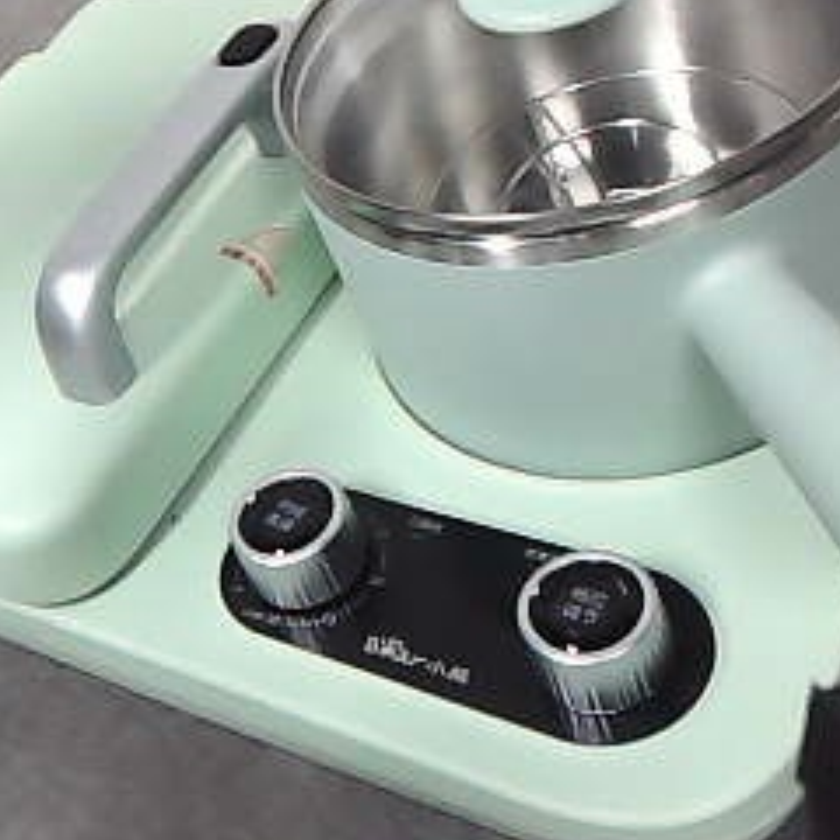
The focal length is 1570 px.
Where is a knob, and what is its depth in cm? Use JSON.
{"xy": [302, 547], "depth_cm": 41.1}
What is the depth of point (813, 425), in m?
0.32
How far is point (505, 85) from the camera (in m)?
0.42
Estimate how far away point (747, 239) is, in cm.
35.5
